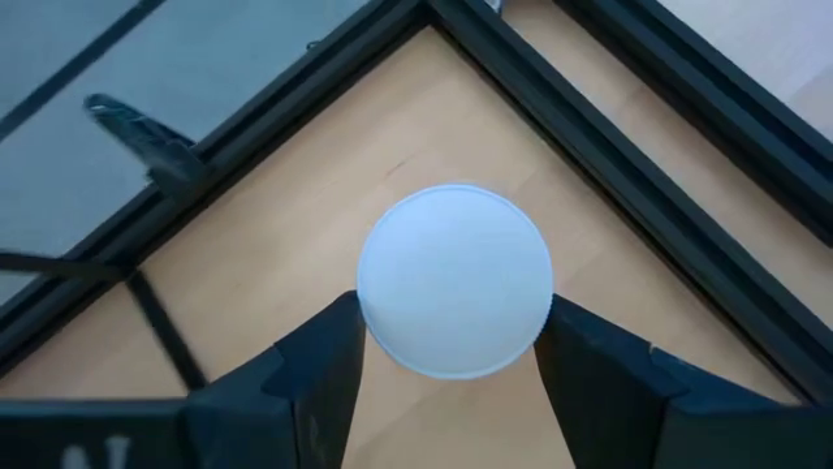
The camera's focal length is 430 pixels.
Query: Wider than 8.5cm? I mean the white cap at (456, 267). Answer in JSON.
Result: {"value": false}
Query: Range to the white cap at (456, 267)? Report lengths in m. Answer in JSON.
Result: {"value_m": 0.095}
